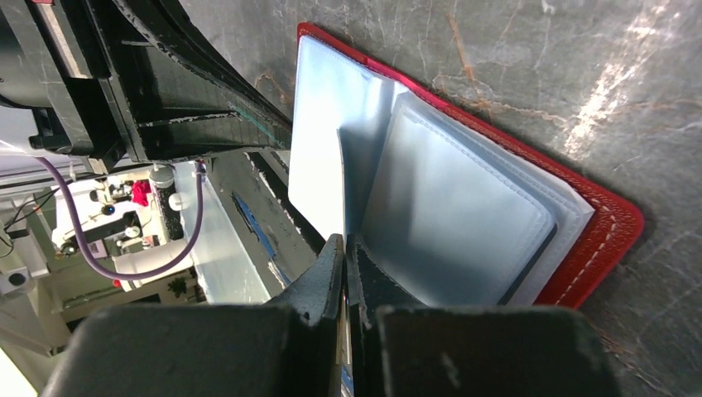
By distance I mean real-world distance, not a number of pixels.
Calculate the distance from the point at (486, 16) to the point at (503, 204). around 5.1 cm
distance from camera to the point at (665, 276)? around 7.5 cm
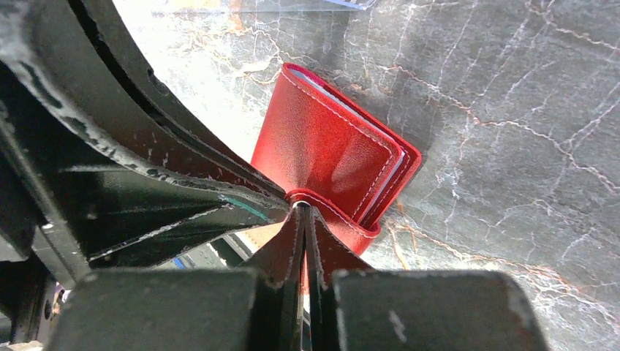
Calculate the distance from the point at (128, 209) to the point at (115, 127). around 4.8 cm
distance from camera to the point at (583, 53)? around 9.4 cm
